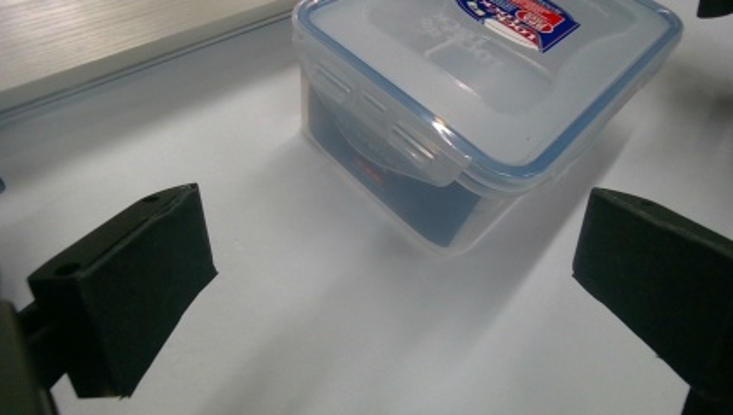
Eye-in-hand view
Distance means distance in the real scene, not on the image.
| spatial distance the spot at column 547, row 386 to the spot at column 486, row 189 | 0.088 m |
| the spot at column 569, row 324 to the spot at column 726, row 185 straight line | 0.174 m |
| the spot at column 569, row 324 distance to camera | 0.168 m |
